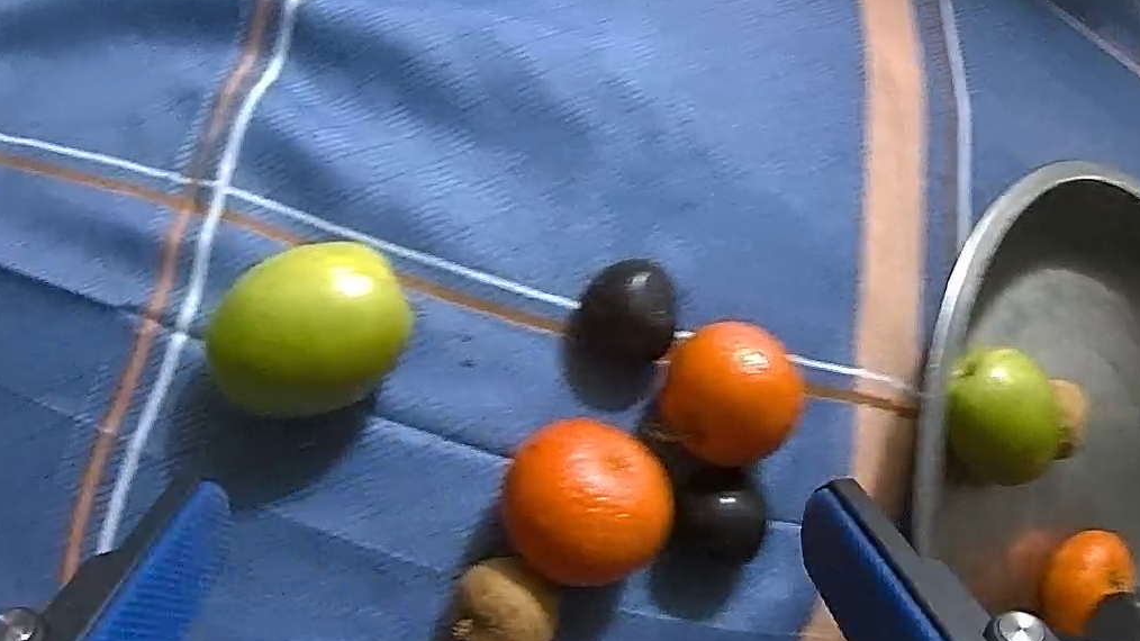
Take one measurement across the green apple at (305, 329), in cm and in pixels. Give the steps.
True size ~ 3.8 cm
Opposite edges: (276, 256), (337, 408)
Size in the image = sqrt((337 - 276)**2 + (408 - 256)**2) = 164 px
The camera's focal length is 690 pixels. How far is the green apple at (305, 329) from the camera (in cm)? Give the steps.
Depth = focal length * true size / size in the image = 690 * 3.8 / 164 = 16.0 cm
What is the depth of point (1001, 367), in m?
0.162
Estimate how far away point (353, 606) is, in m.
0.159
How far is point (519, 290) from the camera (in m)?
0.187
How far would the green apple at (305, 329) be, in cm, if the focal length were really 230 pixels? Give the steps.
Depth = focal length * true size / size in the image = 230 * 3.8 / 164 = 5.3 cm
